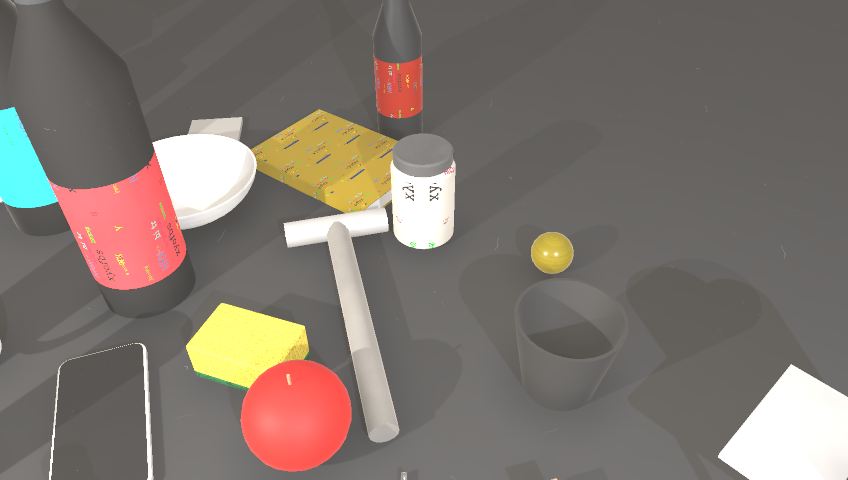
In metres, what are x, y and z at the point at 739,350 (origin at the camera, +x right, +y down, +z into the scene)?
(0.288, 0.101, 0.599)

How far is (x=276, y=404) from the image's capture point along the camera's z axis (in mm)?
470

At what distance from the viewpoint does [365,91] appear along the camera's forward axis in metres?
0.974

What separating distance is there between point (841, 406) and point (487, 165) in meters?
0.473

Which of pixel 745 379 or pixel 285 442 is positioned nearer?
pixel 285 442

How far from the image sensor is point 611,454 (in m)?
0.521

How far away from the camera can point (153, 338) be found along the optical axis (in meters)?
0.615

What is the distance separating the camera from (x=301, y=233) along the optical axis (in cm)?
69.6

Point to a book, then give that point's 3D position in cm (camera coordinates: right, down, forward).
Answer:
[331,162], at (-11.3, -9.4, 80.0)

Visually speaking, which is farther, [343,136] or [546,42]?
[546,42]

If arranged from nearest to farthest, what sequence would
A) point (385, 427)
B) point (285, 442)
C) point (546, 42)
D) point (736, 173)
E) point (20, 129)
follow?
point (285, 442), point (385, 427), point (20, 129), point (736, 173), point (546, 42)

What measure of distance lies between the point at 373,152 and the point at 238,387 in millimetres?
356

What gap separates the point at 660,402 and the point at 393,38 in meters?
0.492

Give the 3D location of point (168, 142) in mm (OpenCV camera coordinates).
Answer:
(-310, -118, 796)

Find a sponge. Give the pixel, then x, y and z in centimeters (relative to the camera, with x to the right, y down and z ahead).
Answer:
[244,345], at (-15.2, 8.9, 55.5)

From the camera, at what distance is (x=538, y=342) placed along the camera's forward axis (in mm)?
583

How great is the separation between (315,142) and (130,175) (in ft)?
1.036

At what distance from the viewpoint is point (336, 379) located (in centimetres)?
50.2

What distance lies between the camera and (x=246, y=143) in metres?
0.869
